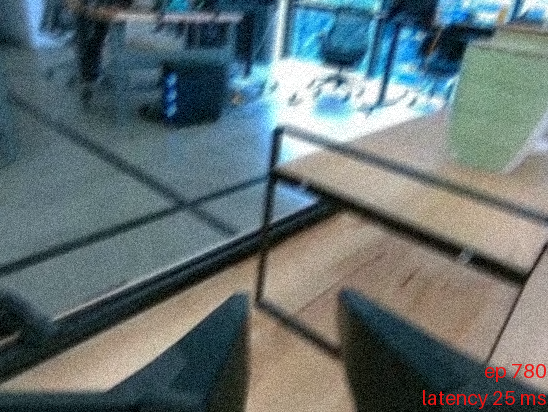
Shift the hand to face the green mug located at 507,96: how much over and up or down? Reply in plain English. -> Needs 0.197 m to the right and 0.047 m up to point at the green mug located at 507,96.
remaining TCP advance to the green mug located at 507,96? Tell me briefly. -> About 0.262 m, forward only.
